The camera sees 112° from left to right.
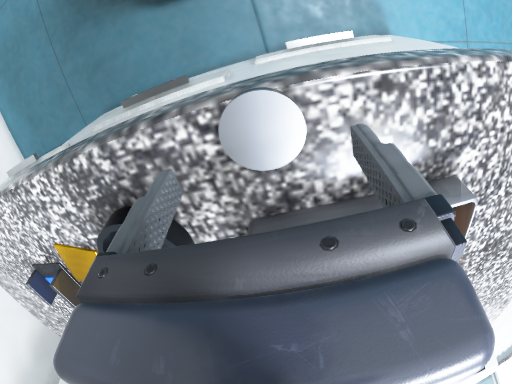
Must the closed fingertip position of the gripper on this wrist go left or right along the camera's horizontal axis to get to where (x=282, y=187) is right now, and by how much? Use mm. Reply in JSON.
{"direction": "right", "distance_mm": 22}

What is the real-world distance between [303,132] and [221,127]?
0.065 m

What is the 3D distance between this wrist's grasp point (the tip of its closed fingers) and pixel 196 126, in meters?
0.086

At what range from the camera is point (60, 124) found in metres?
1.151

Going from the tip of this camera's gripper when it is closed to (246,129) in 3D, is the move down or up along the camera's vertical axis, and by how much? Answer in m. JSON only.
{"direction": "up", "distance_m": 0.031}

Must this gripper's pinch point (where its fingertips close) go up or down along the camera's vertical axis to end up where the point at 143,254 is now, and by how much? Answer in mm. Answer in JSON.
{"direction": "down", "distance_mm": 39}

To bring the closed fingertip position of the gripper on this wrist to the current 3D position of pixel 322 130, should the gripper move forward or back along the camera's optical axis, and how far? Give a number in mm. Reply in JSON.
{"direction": "forward", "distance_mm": 55}

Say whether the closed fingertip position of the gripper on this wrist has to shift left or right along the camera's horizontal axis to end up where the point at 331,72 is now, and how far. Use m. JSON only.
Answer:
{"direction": "right", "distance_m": 0.057}

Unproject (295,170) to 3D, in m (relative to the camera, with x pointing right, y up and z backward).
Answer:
(0.036, 0.019, -0.234)

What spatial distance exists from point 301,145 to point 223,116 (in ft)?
0.219

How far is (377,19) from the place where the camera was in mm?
844

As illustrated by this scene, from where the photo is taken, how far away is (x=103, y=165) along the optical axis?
236 millimetres

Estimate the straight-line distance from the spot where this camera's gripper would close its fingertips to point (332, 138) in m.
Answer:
0.090

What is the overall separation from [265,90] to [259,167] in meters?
0.067

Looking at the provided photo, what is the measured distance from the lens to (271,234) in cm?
6.9

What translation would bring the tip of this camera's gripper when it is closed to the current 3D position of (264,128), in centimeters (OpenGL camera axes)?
(0.4, 3.1, -4.6)

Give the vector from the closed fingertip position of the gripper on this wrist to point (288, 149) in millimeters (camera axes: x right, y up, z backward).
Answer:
(24, 16, -56)

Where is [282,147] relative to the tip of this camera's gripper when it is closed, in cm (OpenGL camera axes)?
(1.9, 1.7, -5.5)

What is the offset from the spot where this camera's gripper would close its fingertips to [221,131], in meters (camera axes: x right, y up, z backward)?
(-0.030, 0.030, -0.049)

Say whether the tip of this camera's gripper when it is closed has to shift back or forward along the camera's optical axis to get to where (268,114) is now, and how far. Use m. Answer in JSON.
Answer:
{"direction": "forward", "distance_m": 0.039}
